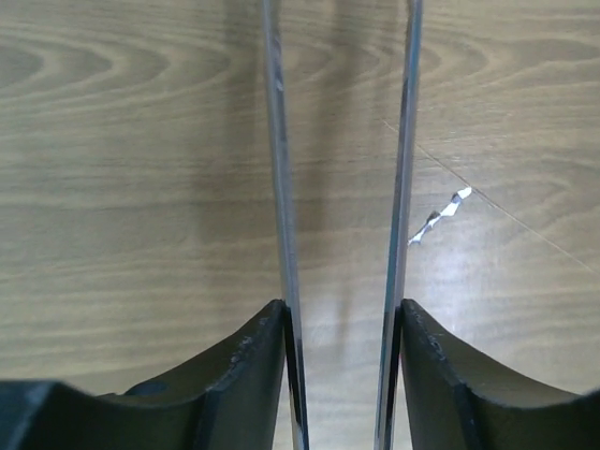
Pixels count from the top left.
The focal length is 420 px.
**Do you need to move left to be aligned with the small white scrap at (x=440, y=215)?**
no

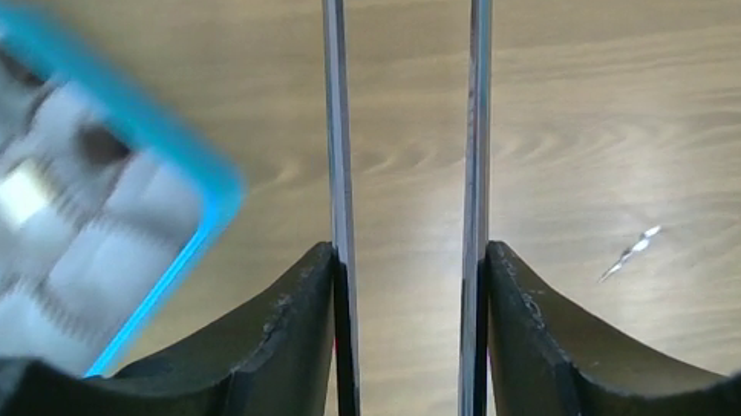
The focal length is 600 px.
**Do you need to move left to be aligned with the teal box at (x=176, y=269)?**
yes

